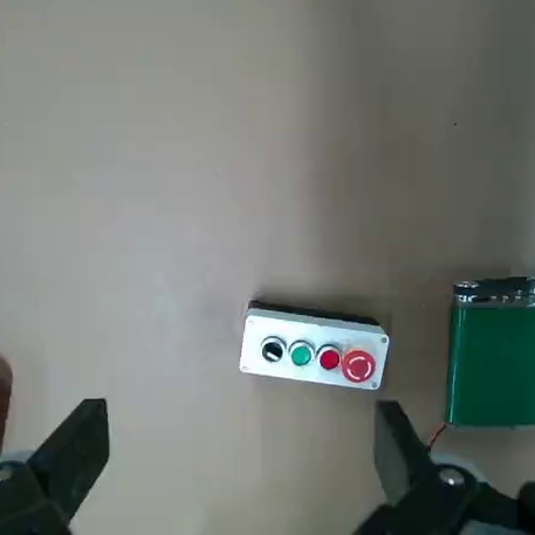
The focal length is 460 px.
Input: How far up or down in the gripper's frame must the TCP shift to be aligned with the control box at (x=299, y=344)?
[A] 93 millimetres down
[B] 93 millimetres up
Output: A
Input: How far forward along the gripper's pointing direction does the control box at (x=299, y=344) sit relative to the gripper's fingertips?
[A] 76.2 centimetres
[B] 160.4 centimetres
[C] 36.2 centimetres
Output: C
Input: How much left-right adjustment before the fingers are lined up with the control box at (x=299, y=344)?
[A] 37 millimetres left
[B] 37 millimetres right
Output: B
